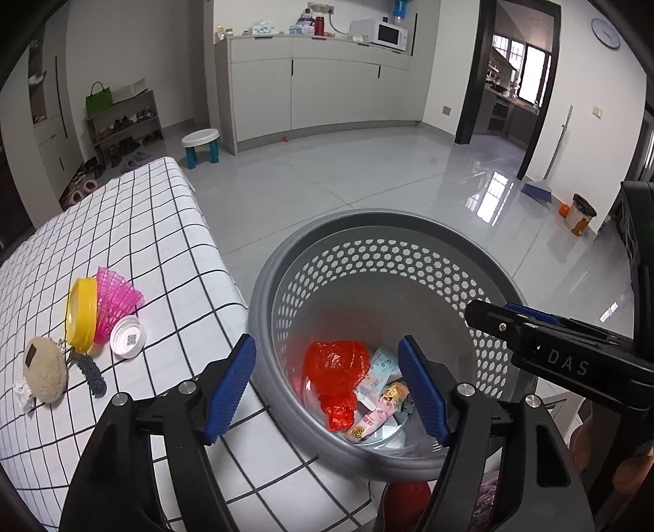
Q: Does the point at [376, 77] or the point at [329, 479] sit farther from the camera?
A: The point at [376, 77]
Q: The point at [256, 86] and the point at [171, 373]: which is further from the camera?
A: The point at [256, 86]
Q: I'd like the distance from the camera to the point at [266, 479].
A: About 0.116m
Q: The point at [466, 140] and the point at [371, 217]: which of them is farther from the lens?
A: The point at [466, 140]
